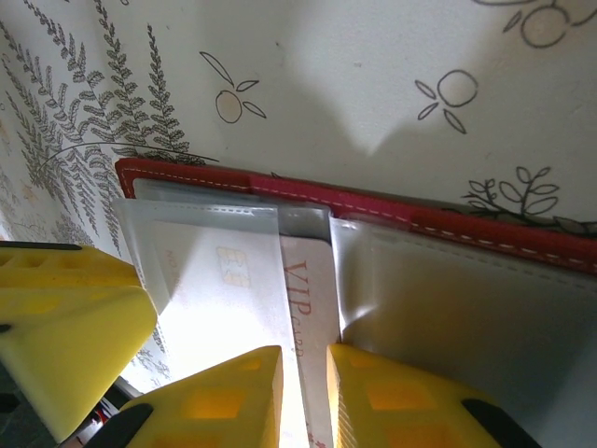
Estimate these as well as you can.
The horizontal and vertical correction to target the pale card located at <309, 300> is 1 mm to the right and 18 mm up.
Relative to the camera, the pale card located at <309, 300> sits at a depth of 88 mm.
